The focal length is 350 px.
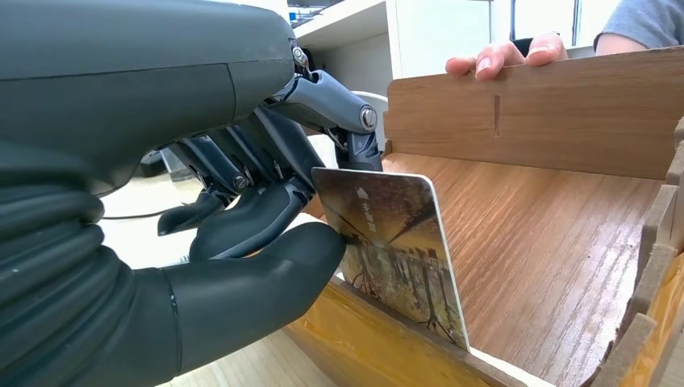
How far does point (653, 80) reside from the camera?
0.541 feet

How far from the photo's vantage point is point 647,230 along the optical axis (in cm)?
10.4

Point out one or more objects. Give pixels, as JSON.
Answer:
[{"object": "card", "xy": [395, 250]}]
